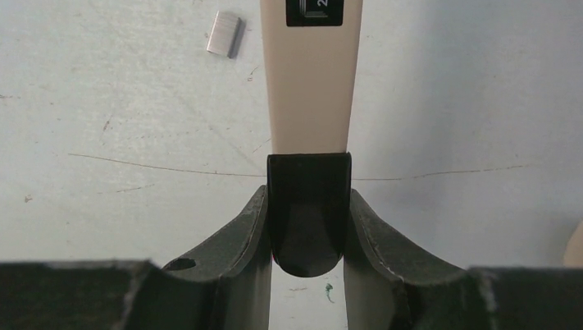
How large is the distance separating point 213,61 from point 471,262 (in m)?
0.189

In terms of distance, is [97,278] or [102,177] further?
[102,177]

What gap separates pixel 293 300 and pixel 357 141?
101 millimetres

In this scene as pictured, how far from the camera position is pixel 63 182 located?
0.211 metres

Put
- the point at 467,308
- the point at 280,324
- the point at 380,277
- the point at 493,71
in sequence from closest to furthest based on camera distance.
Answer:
the point at 467,308 → the point at 380,277 → the point at 493,71 → the point at 280,324

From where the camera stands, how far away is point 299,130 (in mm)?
115

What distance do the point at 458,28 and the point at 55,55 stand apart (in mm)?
225

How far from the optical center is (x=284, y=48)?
0.345 ft

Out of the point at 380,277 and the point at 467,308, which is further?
the point at 380,277

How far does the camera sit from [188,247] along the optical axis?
0.695 ft

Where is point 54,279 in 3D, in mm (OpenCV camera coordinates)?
(-22, 11, 35)

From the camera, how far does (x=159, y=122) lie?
0.203 meters

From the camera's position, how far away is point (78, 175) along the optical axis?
0.210m

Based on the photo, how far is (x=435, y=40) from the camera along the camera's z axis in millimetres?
190

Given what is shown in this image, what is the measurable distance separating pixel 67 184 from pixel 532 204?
0.270 metres

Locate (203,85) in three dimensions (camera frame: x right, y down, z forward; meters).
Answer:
(-0.049, -0.044, 0.200)

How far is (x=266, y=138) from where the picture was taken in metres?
0.201

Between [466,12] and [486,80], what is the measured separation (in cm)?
3.9

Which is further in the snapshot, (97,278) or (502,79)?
(502,79)

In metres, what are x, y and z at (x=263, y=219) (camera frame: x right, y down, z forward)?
(-0.008, 0.016, 0.107)

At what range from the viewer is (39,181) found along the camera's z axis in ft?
0.693

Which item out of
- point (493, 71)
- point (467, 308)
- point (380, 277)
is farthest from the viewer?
point (493, 71)

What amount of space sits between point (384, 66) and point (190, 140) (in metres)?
0.117
